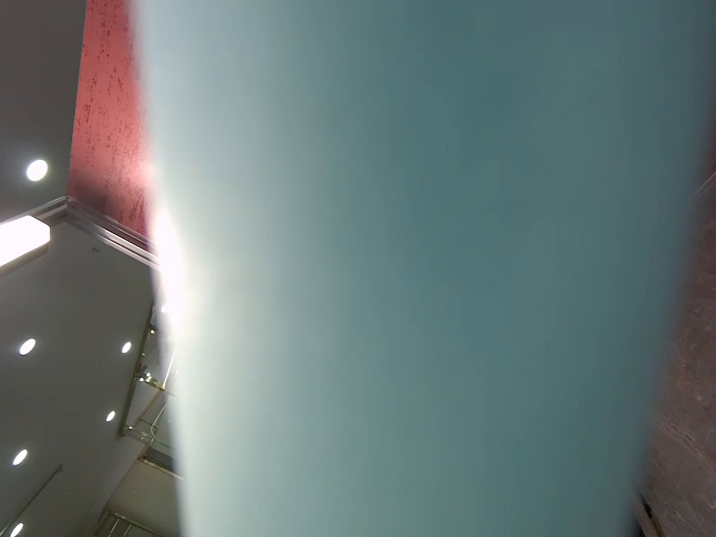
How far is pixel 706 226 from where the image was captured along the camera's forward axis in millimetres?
493

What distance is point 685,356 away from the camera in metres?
0.447

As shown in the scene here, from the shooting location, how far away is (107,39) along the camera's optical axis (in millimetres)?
622

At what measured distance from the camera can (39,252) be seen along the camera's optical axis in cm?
65.6

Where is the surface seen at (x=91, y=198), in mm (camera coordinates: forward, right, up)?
(761, -531, 130)

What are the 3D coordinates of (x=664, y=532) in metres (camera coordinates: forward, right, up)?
(0.391, 0.312, -0.250)

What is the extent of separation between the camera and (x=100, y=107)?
67.4 cm

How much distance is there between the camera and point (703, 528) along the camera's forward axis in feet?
1.190

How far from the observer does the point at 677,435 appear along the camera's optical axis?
1.373 ft

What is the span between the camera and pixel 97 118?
2.246ft

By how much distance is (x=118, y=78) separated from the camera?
0.647 meters

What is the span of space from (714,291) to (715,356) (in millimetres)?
78

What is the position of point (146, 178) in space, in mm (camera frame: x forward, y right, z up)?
(724, -402, 160)
